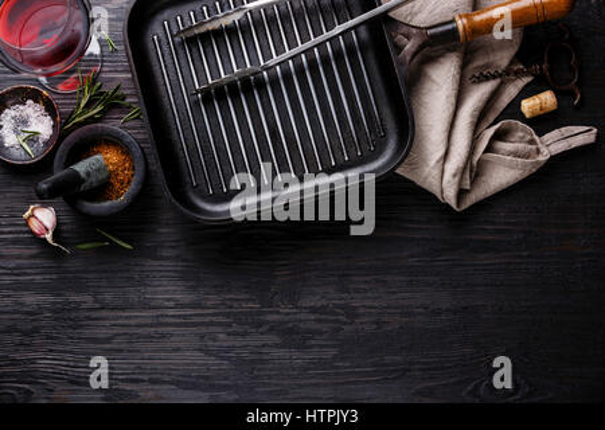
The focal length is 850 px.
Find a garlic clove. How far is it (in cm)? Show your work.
Pixel: (43, 223)
Opposite edges: (30, 206), (67, 253)
Span in the image = √((67 - 30)² + (253 - 206)²) = 60 px
True span ≈ 6.9 cm
Distance = focal length · true span / span in the image = 850 · 6.9 / 60 = 97.8 cm
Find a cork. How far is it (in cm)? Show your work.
Pixel: (539, 105)
Opposite edges: (522, 110), (555, 98)
Span in the image = √((555 - 522)² + (110 - 98)²) = 35 px
True span ≈ 4.1 cm
Distance = focal length · true span / span in the image = 850 · 4.1 / 35 = 99.6 cm
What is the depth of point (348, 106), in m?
0.96
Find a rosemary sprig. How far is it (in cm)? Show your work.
Pixel: (92, 102)
Opposite edges: (62, 128), (120, 85)
Span in the image = √((120 - 62)² + (128 - 85)²) = 72 px
True span ≈ 8.3 cm
Distance = focal length · true span / span in the image = 850 · 8.3 / 72 = 98.0 cm
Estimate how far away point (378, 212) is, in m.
0.98
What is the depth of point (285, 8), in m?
0.95
